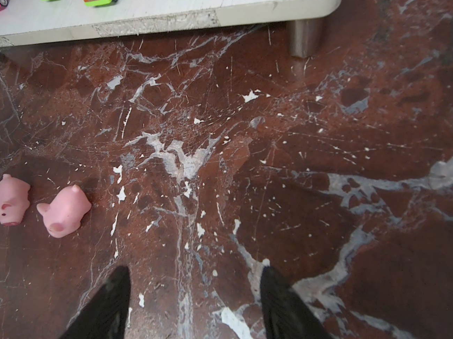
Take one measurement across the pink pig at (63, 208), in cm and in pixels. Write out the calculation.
True size ~ 3.4 cm
Edge pixels: (56, 196), (76, 229)
Size in the image = sqrt((76 - 56)**2 + (229 - 196)**2) = 39 px
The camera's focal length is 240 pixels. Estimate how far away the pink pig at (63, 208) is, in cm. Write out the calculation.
Depth = focal length * true size / size in the image = 240 * 3.4 / 39 = 20.9 cm
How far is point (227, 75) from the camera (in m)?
0.217
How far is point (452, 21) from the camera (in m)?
0.163
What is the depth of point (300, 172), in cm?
16.9
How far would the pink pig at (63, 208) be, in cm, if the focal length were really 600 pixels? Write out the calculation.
Depth = focal length * true size / size in the image = 600 * 3.4 / 39 = 52.3 cm
